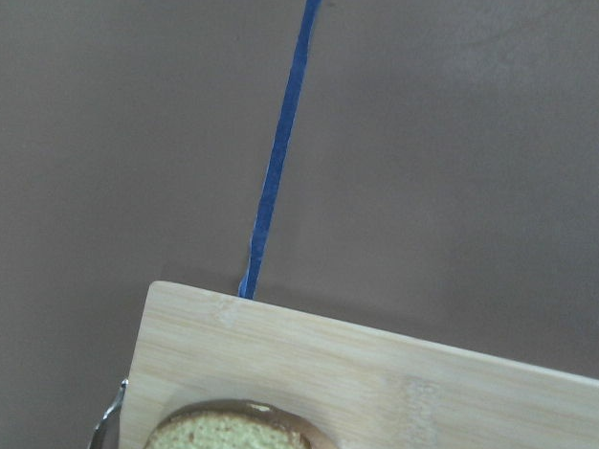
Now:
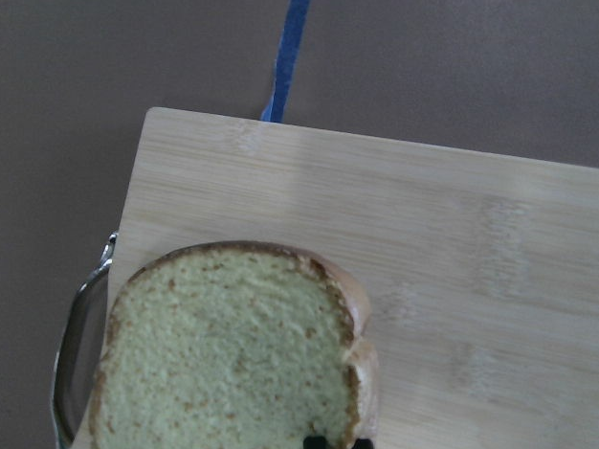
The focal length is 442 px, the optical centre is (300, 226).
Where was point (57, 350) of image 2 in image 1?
out of view
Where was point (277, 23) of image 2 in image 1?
[252, 209]
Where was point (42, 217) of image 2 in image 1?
[70, 355]
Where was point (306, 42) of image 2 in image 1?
[274, 226]
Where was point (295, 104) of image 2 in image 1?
[265, 276]
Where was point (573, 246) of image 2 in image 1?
[470, 420]
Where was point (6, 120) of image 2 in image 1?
[41, 272]
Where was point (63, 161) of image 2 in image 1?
[86, 310]
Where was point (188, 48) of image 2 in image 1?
[183, 224]
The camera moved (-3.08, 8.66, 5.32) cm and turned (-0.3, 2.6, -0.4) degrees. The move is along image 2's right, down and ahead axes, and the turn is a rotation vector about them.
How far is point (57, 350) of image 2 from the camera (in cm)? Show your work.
Same point in image 1: out of view, so can't triangulate
Depth ≈ 21.6 cm
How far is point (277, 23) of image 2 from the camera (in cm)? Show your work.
Same point in image 1: (252, 209)
Lens distortion: small
Corrected for the turn = (252, 209) rotated by (0.3, -2.6, 0.4) degrees = (232, 206)
Disparity in y = 206 - 23 = 183 px
Pixels from centre = 206 - 226 = -20 px
Depth = (focal length × move down - pixels from centre × move ahead) / disparity = (442 × 8.66 - (-20) × 5.32) / 183 = (3827.72 - (-106.4)) / 183 = 3934.12 / 183 = 21.5 cm
